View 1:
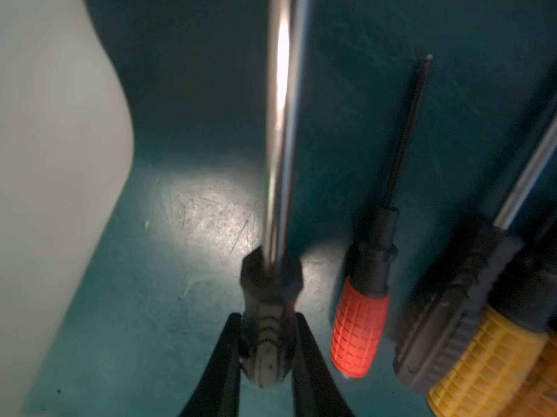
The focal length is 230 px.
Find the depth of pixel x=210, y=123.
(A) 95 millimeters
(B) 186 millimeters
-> (A) 95 millimeters
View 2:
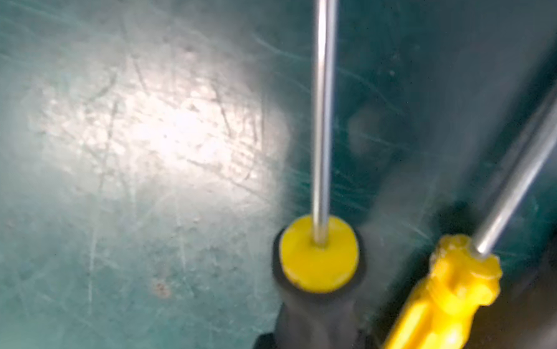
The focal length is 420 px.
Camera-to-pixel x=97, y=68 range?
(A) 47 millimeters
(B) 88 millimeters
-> (B) 88 millimeters
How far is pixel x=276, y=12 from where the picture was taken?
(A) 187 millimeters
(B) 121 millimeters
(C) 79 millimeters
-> (C) 79 millimeters
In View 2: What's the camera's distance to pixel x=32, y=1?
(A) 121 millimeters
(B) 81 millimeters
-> (B) 81 millimeters
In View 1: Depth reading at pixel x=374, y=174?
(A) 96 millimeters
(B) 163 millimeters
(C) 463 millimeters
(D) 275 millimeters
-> (A) 96 millimeters
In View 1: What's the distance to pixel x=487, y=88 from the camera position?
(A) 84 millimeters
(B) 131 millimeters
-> (A) 84 millimeters
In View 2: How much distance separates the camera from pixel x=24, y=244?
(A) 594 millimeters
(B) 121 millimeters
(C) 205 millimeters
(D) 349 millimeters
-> (B) 121 millimeters
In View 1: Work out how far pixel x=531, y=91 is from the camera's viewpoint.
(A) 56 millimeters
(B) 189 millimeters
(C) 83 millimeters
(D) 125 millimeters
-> (C) 83 millimeters
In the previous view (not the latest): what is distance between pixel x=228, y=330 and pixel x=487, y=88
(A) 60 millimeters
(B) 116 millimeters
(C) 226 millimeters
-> (B) 116 millimeters
